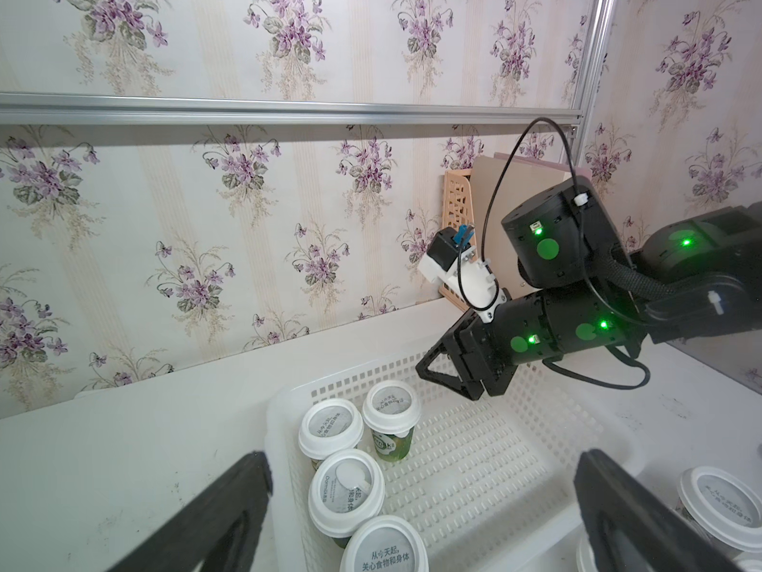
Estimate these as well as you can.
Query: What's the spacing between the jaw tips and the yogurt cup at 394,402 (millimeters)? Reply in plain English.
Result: The yogurt cup at 394,402 is located 320 mm from the end effector's fingertips.
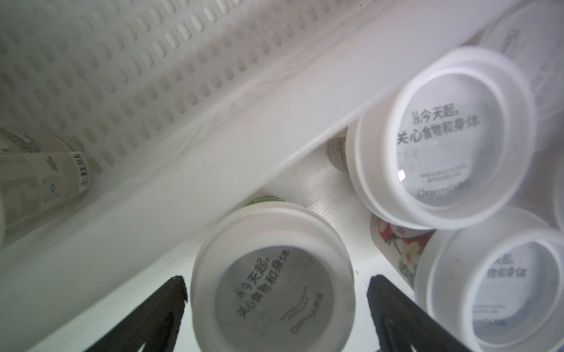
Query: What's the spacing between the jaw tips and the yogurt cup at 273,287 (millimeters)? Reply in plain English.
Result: The yogurt cup at 273,287 is located 9 mm from the end effector's fingertips.
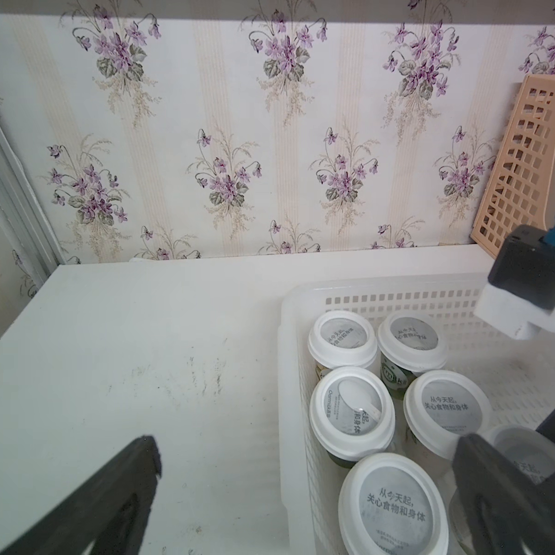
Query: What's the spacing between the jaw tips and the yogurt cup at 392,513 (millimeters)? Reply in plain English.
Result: The yogurt cup at 392,513 is located 160 mm from the end effector's fingertips.
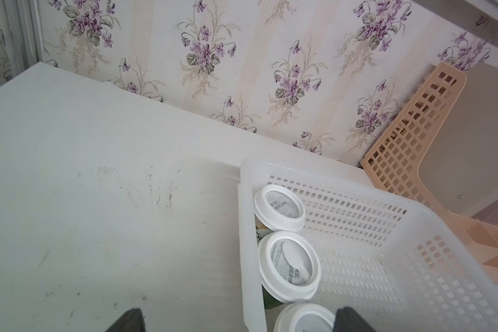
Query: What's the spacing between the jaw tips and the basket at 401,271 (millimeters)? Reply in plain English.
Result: The basket at 401,271 is located 414 mm from the end effector's fingertips.
